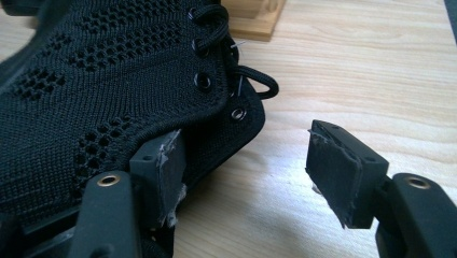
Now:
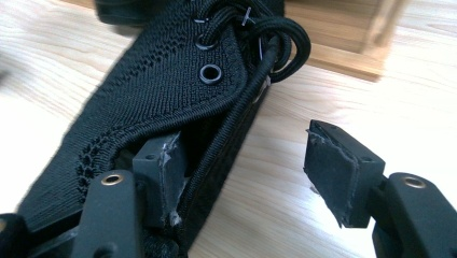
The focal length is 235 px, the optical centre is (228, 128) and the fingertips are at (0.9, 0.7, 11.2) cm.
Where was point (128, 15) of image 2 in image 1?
[34, 4]
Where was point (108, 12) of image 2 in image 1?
[12, 2]
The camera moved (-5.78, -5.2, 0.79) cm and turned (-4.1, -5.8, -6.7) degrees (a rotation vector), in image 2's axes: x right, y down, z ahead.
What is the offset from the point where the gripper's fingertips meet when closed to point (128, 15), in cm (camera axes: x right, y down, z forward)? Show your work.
Match in image 1: (34, 4)
Lens distortion: small
Without the rotation = (34, 4) rotated by (4.1, 5.8, 6.7) degrees = (80, -29)
Parallax in x = 80 - 128 = -48 px
Pixels from centre = 80 - 228 = -148 px
Depth = (focal length * move right - pixels from centre * move ahead) / parallax = (235 * (-5.78) - (-148) * 0.79) / (-48) = (-1358.3 - (-116.92)) / (-48) = -1241.38 / (-48) = 25.9 cm
Right of the camera ≈ -11.0 cm
Down from the camera ≈ -12.6 cm
From the fingertips = (right, down, depth) - fingertips = (-11.0, -12.6, 25.9) - (0.9, 0.7, 11.2) = (-11.9, -13.3, 14.7) cm
Is that point where the fingertips would close? no
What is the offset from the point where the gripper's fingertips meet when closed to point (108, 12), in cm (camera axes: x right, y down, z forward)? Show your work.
Match in image 1: (12, 2)
Lens distortion: small
Without the rotation = (12, 2) rotated by (4.1, 5.8, 6.7) degrees = (60, -32)
Parallax in x = 60 - 108 = -48 px
Pixels from centre = 60 - 228 = -168 px
Depth = (focal length * move right - pixels from centre * move ahead) / parallax = (235 * (-5.78) - (-168) * 0.79) / (-48) = (-1358.3 - (-132.72)) / (-48) = -1225.58 / (-48) = 25.5 cm
Right of the camera ≈ -13.1 cm
Down from the camera ≈ -12.8 cm
From the fingertips = (right, down, depth) - fingertips = (-13.1, -12.8, 25.5) - (0.9, 0.7, 11.2) = (-14.0, -13.5, 14.3) cm
Is that point where the fingertips would close? no
